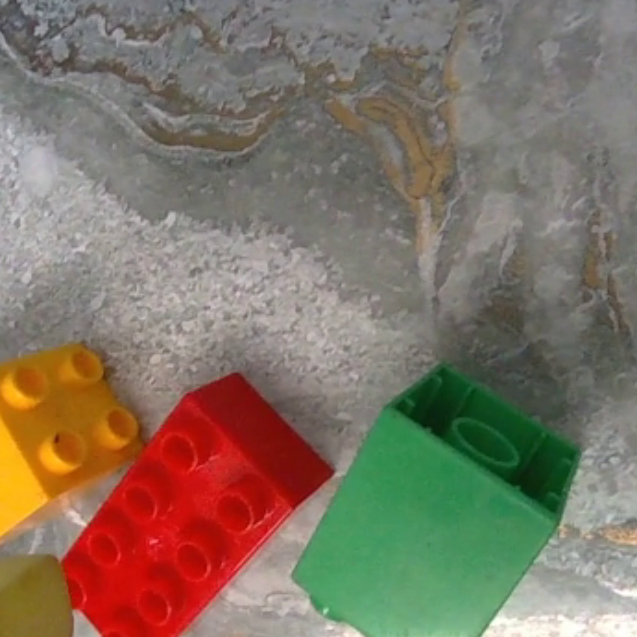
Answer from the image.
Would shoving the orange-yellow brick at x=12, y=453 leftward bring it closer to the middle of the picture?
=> no
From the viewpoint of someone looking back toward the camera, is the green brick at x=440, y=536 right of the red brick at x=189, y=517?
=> no
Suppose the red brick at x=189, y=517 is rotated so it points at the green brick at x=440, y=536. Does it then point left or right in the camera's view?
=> right
